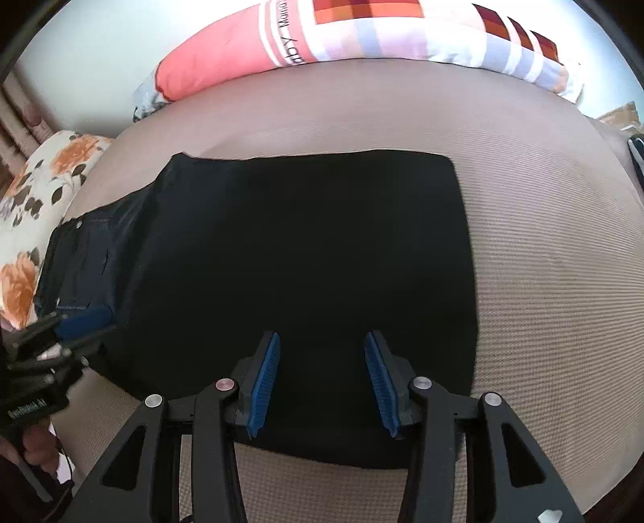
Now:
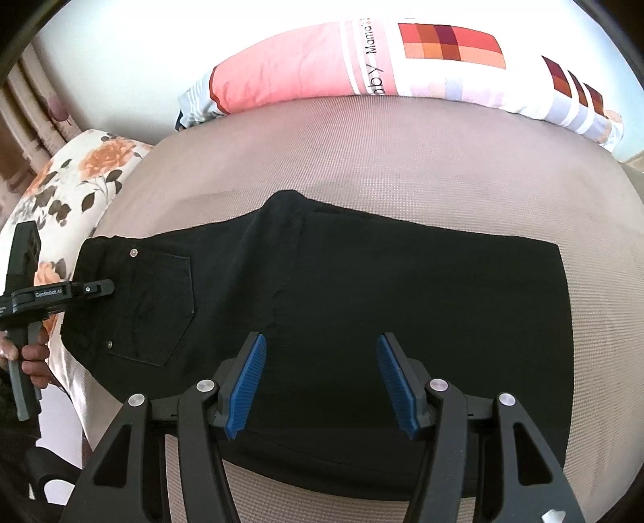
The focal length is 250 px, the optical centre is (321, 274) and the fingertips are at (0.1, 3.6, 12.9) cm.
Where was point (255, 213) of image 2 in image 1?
[156, 178]
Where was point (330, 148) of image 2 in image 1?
[236, 115]
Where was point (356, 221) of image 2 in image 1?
[219, 166]
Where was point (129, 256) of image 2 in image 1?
[76, 229]
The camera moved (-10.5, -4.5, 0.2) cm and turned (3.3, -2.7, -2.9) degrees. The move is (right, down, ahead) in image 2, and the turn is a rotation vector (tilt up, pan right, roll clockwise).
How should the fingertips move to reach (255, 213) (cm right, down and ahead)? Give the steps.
Same point in image 1: (156, 178)
Lens distortion: too large to triangulate
Depth ≈ 23.4 cm
Right of the camera ≈ -6.4 cm
Down from the camera ≈ -6.0 cm
From the fingertips = (right, down, depth) − fingertips = (-6.4, -6.0, 23.4) − (0.1, 3.6, 12.9) = (-6.5, -9.6, 10.5) cm
Between the fingers? no
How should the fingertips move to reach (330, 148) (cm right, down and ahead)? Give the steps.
Same point in image 1: (236, 115)
Lens distortion: too large to triangulate
Depth ≈ 29.1 cm
Right of the camera ≈ 1.2 cm
Down from the camera ≈ -16.1 cm
From the fingertips = (right, down, depth) − fingertips = (1.2, -16.1, 29.1) − (0.1, 3.6, 12.9) = (1.1, -19.7, 16.2) cm
Between the fingers? no
